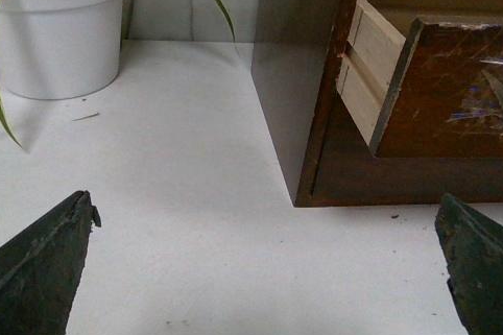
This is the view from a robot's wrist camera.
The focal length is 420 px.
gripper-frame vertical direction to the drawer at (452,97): down
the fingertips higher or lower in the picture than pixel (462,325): higher
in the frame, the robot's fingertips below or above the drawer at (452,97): below
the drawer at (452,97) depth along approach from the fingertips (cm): 11
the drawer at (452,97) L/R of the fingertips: right
